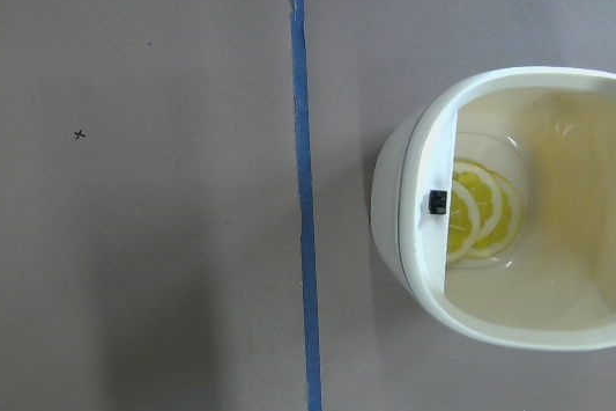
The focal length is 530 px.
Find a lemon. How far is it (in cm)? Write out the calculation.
Pixel: (466, 222)
Edge pixels: (462, 256), (467, 189)
Apparent span = sqrt((467 - 462)^2 + (256 - 189)^2) = 67 px
Actual span: about 4.7 cm
Distance = focal length * actual span / apparent span = 530 * 4.7 / 67 = 37.2 cm
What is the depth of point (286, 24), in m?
0.391
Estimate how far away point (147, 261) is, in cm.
40.2
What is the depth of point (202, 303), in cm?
40.0
